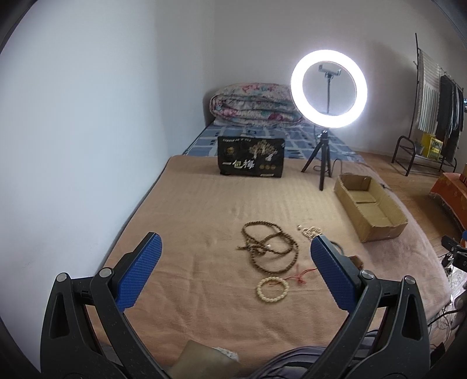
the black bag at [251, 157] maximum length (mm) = 237
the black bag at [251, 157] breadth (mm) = 142
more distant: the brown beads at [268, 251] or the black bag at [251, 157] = black bag
